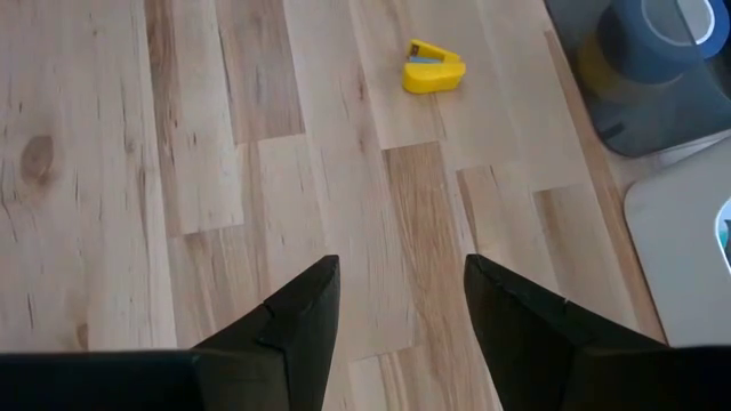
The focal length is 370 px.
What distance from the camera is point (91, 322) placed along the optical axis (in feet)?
0.64

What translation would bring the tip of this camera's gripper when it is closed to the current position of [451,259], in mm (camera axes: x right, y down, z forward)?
(36, 14, 111)

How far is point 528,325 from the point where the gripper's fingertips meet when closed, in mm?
43

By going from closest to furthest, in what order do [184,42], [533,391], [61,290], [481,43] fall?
[533,391], [61,290], [184,42], [481,43]

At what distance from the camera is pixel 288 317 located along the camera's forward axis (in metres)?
0.07

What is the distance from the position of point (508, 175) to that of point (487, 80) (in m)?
0.07

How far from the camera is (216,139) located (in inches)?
8.72

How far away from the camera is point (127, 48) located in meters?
0.23

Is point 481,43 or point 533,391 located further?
point 481,43

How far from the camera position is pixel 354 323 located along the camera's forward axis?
0.681 feet

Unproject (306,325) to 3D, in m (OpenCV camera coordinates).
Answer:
(-0.013, 0.023, 0.070)

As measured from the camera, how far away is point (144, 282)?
0.20 m

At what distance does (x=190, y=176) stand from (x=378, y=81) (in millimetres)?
130

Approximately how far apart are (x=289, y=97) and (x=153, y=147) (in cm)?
8.6

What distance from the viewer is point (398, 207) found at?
0.735 feet

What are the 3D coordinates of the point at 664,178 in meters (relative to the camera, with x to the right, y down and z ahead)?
(0.163, -0.015, 0.206)

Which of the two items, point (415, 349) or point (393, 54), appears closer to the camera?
point (415, 349)

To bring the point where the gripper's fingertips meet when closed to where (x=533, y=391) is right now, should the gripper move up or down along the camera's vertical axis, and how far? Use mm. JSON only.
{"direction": "down", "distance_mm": 17}

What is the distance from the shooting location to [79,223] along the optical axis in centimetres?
20.4

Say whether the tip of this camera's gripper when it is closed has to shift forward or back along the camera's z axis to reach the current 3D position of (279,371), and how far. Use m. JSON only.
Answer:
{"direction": "back", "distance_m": 0.053}

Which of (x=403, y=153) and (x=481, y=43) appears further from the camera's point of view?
(x=481, y=43)

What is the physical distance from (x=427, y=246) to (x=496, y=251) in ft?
0.14

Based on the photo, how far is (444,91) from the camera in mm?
243

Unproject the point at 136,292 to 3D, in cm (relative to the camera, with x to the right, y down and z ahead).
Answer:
(-13.0, 4.7, 19.9)

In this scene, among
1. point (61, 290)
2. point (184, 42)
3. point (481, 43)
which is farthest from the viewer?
point (481, 43)

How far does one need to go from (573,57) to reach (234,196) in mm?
242

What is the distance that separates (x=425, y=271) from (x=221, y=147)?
14.2 centimetres
